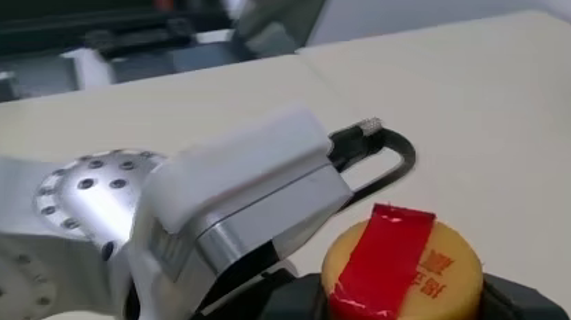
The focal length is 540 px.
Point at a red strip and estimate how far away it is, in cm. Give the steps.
Pixel: (374, 280)
Edge pixels: (351, 254), (413, 279)
Size in the image = sqrt((413 - 351)^2 + (279 - 254)^2) = 67 px
Actual size: about 1.2 cm
Depth = focal length * actual size / size in the image = 540 * 1.2 / 67 = 9.7 cm
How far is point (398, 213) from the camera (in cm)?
10.3
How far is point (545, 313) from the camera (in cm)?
7.8
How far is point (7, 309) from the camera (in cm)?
20.8
